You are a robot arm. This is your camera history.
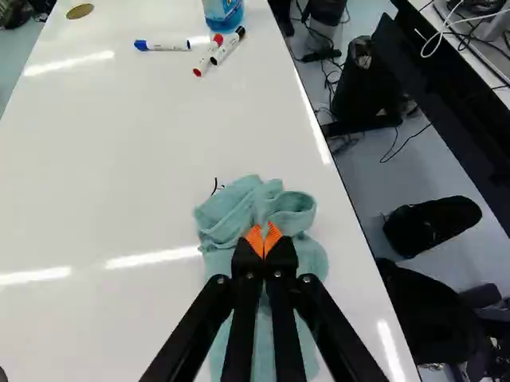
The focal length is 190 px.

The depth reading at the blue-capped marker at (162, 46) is forty centimetres.
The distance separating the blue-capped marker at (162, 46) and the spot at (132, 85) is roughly twelve centimetres.
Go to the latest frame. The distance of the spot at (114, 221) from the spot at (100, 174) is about nine centimetres.
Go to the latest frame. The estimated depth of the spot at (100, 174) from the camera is twenty-nine centimetres.
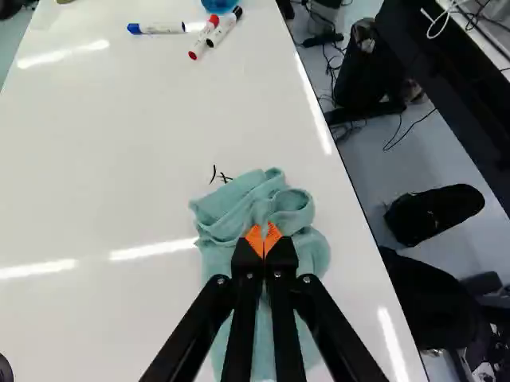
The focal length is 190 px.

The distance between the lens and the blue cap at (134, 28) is thirty-eight centimetres.
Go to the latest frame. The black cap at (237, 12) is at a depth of thirty-nine centimetres.
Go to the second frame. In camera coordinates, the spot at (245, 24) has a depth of thirty-nine centimetres.
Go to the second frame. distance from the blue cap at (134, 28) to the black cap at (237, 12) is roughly twenty-two centimetres
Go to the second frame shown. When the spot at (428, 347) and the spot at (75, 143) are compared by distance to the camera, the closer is the spot at (75, 143).
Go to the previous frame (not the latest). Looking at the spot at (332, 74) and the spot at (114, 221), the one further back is the spot at (332, 74).
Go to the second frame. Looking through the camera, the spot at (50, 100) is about thirty-two centimetres away.
